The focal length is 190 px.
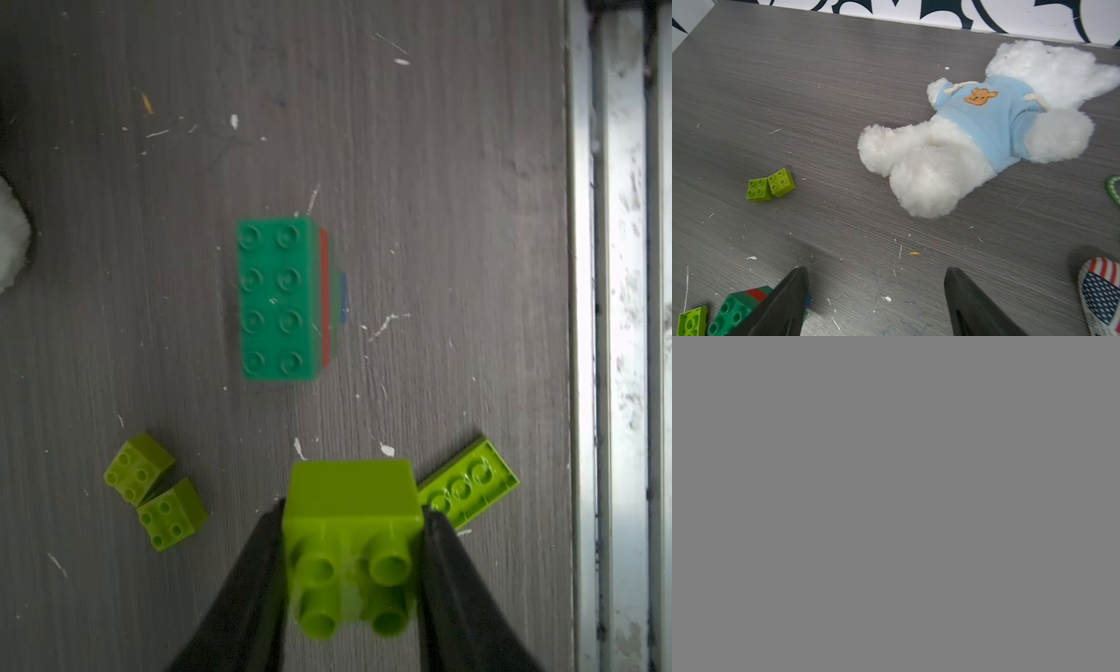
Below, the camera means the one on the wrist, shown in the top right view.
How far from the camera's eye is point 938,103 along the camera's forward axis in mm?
313

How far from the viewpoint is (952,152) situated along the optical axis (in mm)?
204

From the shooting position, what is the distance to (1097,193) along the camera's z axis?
28.2cm

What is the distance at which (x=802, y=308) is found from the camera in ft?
0.276

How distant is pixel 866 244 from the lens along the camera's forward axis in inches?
10.68

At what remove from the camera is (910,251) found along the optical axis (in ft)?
0.872

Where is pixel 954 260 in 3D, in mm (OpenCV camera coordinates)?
(76, 116, 259)

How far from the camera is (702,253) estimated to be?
0.908 ft

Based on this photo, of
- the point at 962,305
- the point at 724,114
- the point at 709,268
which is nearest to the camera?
the point at 962,305

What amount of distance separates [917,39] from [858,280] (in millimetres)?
452

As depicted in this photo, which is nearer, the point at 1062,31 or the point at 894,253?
the point at 894,253

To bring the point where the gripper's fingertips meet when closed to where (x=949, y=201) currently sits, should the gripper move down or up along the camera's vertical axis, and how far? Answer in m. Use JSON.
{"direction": "up", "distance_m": 0.025}

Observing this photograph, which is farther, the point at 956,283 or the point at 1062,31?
the point at 1062,31

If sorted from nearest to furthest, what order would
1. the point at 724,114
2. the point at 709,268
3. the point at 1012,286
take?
the point at 1012,286 < the point at 709,268 < the point at 724,114

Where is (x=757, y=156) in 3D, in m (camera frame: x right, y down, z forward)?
(-0.263, -0.020, 0.336)

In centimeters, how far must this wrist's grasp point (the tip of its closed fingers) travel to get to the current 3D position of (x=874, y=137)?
18.5

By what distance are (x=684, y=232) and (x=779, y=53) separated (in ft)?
1.335

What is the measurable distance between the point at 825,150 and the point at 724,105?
0.282m

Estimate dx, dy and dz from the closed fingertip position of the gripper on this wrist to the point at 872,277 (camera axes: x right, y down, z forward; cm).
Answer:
(-2.5, 8.9, 16.1)

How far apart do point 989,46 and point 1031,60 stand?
0.194 meters

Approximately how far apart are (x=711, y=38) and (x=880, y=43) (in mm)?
495

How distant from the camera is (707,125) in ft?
1.225

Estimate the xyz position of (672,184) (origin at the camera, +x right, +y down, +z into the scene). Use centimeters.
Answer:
(-43.1, 3.0, 32.6)

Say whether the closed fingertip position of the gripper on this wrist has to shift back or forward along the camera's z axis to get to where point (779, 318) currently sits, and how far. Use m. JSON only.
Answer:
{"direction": "back", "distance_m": 0.027}

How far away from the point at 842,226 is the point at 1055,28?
535mm

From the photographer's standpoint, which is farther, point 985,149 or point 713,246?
point 713,246

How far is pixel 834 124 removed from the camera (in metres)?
0.352
